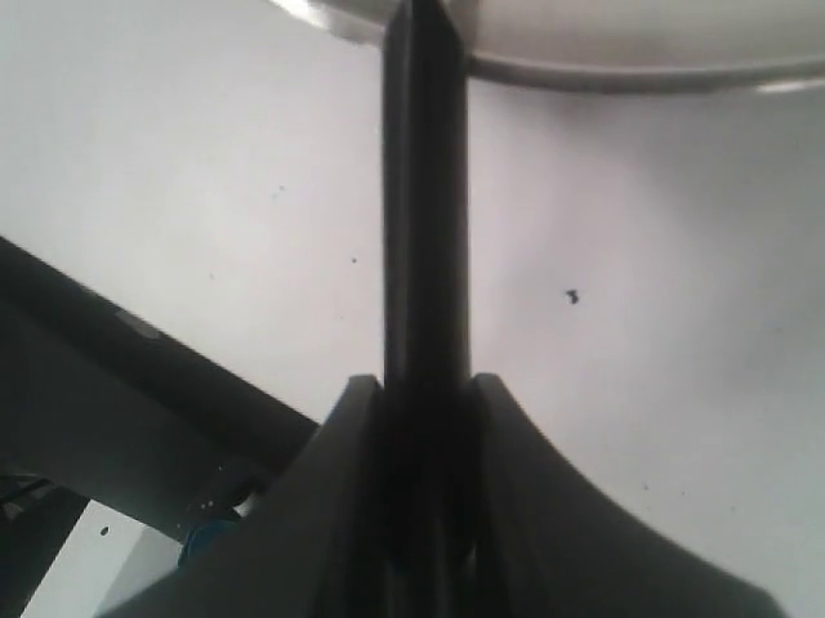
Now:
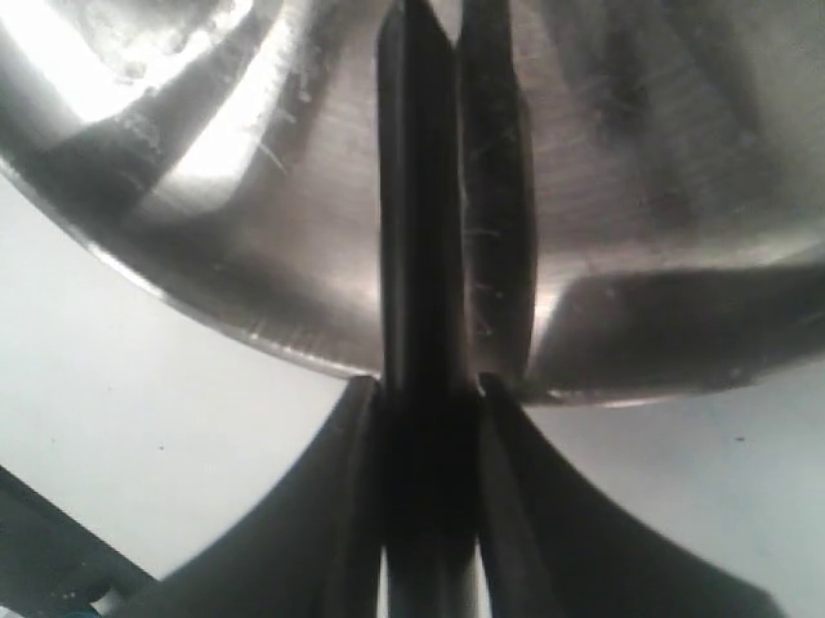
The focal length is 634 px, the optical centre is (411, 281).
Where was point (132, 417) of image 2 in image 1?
[323, 196]
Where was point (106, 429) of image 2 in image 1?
[288, 219]
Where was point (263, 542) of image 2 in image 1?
on the gripper
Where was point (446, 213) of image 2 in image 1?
moved
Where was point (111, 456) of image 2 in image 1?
[296, 256]
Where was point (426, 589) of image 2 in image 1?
moved
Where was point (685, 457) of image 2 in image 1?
out of view
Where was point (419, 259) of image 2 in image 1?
moved
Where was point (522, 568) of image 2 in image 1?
on the gripper
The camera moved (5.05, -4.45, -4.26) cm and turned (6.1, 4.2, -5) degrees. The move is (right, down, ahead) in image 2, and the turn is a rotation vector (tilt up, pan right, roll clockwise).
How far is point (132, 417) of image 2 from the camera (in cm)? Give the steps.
In image 1: (323, 196)
Lens distortion: small
Corrected for the turn = (323, 196) rotated by (-6.1, -4.2, 5) degrees = (281, 254)
Parallax in y = 254 - 417 = -163 px
Pixels from centre = 254 - 281 = -27 px
Depth = (focal length * move down - pixels from centre * move ahead) / parallax = (634 * (-4.45) - (-27) * (-4.26)) / (-163) = (-2821.3 - 115.02) / (-163) = -2936.32 / (-163) = 18.0 cm
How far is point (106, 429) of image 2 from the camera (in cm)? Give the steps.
In image 1: (288, 219)
Lens distortion: small
Corrected for the turn = (288, 219) rotated by (-6.1, -4.2, 5) degrees = (243, 274)
Parallax in y = 274 - 429 = -155 px
Pixels from centre = 274 - 281 = -7 px
Depth = (focal length * move down - pixels from centre * move ahead) / parallax = (634 * (-4.45) - (-7) * (-4.26)) / (-155) = (-2821.3 - 29.82) / (-155) = -2851.12 / (-155) = 18.4 cm
